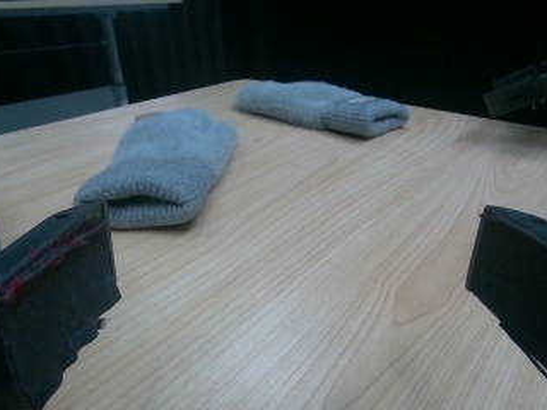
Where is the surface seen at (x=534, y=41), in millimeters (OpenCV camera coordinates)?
(325, -204, 475)

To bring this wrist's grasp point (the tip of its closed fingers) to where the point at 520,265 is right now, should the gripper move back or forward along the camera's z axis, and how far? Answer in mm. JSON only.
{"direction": "back", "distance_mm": 35}

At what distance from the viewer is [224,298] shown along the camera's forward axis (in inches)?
7.42

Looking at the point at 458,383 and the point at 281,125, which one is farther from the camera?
the point at 281,125

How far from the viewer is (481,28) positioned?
1.681 ft

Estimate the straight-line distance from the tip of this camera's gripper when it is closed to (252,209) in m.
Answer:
0.156

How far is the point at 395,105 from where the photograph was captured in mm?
410

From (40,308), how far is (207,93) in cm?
57.7

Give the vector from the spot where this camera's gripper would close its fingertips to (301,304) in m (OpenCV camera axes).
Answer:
(0.009, 0.042, 0.071)

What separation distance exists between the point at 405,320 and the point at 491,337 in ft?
0.117

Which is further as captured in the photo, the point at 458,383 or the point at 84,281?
the point at 458,383

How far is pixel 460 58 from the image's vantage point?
0.542 meters

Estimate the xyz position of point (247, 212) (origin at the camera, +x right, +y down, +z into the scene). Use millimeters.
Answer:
(-19, 5, 264)

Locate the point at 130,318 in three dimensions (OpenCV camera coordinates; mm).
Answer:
(-69, 55, 175)

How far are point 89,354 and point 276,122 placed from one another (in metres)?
0.352

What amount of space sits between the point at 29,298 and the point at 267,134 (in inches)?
14.46

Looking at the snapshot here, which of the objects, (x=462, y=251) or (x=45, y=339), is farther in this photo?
(x=462, y=251)

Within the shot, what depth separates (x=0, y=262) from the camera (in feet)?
0.193

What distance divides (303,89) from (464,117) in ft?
0.657

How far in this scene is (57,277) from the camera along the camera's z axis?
0.066 metres

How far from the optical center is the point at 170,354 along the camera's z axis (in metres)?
0.157

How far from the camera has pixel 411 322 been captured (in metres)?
0.175

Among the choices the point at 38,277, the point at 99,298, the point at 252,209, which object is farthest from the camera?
the point at 252,209

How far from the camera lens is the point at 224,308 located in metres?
0.182

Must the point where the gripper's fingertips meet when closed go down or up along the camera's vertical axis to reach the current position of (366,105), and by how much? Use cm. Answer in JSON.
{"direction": "up", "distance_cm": 11.1}

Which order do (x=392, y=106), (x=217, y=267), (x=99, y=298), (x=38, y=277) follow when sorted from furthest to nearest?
(x=392, y=106) > (x=217, y=267) > (x=99, y=298) > (x=38, y=277)

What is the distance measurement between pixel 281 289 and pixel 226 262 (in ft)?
0.127
